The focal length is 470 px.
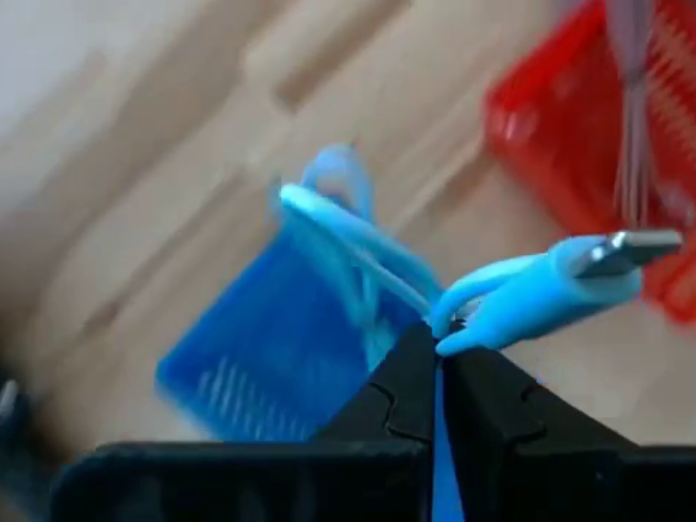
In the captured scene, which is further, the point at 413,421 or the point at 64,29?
the point at 64,29

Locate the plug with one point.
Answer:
(461, 322)

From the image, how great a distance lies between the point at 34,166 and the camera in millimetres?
271

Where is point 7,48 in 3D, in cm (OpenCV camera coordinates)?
(-18.4, -11.6, 27.1)

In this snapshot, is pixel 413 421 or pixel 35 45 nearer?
pixel 413 421

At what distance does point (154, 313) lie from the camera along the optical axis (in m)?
0.27

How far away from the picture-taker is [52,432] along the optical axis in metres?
0.27

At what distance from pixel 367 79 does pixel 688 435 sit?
0.30 metres

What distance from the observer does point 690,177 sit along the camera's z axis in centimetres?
26.1

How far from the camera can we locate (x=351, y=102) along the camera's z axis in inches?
10.94

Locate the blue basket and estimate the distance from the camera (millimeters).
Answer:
(270, 355), 263 millimeters

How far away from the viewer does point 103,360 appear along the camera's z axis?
27.2 centimetres

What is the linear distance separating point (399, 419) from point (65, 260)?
265 mm

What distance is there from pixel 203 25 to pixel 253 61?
3.4 centimetres

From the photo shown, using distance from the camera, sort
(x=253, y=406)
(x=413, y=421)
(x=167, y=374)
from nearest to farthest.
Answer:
(x=413, y=421) → (x=167, y=374) → (x=253, y=406)

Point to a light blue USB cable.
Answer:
(531, 279)

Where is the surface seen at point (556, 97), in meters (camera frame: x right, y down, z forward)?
(0.126, -0.099, 0.273)

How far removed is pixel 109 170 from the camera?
0.27m

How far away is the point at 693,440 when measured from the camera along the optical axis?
28.3 centimetres

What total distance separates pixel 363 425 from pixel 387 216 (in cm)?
22.4
